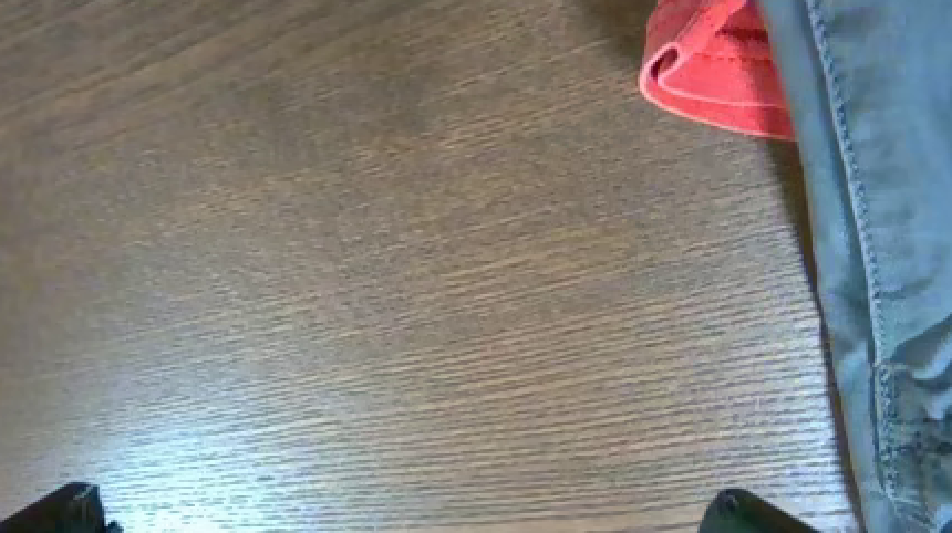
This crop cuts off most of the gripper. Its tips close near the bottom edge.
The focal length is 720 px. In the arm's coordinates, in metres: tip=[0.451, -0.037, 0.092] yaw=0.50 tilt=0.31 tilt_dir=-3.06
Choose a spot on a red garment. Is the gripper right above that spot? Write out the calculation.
Red garment: at (707, 71)
Going straight down, the gripper lands at: (515, 285)
Gap right in the image ≈ 0.039 m
Gap up in the image ≈ 0.055 m
Image right, in the arm's axes = (cos(yaw), sin(yaw)) = (cos(0.50), sin(0.50)) = (0.878, 0.479)
Image up, in the arm's axes = (-sin(yaw), cos(yaw)) = (-0.479, 0.878)
Move = gap right * image right + gap up * image up = 0.039 * (0.878, 0.479) + 0.055 * (-0.479, 0.878) = (0.008, 0.067) m
Target = tip + move = (0.451, -0.037) + (0.008, 0.067) = (0.459, 0.030) m
Length of the move = sqrt(0.008^2 + 0.067^2) = 0.067 m
Lined up (within 0.02 m)? 0.067 >= 0.02, so no
